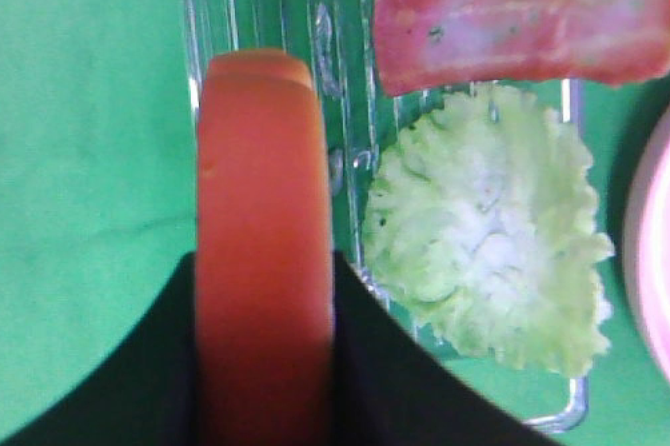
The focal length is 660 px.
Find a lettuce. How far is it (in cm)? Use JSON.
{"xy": [483, 242], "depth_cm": 27.5}
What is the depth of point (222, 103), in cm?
9.2
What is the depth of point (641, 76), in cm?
20.2
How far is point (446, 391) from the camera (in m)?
0.074
